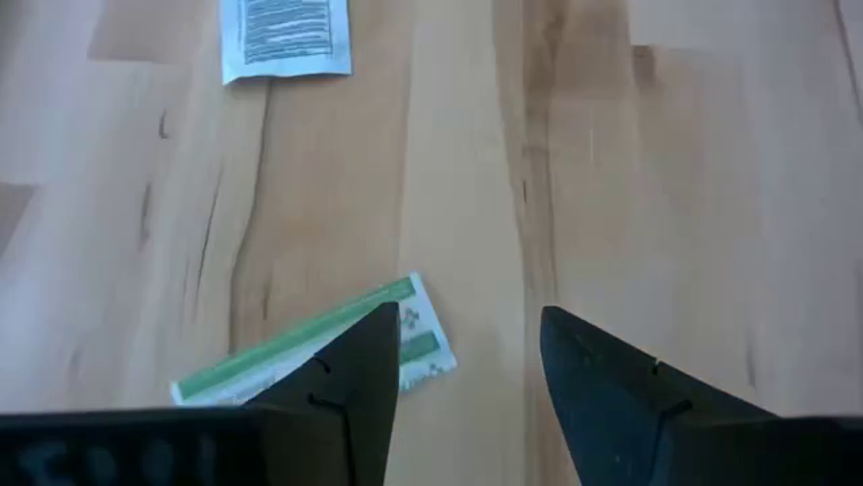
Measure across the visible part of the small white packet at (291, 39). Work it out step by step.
True size ≈ 5.1 cm
Edges: (221, 42), (349, 37)
Apparent size = √((349 − 221)² + (42 − 37)²) = 128 px
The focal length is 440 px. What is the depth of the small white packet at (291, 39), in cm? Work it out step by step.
Distance = focal length × true size ÷ apparent size = 440 × 5.1 ÷ 128 = 17.5 cm
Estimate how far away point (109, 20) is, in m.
0.178
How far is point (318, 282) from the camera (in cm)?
15.1
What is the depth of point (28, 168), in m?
0.162
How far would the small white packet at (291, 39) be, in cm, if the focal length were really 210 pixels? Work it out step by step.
Distance = focal length × true size ÷ apparent size = 210 × 5.1 ÷ 128 = 8.4 cm
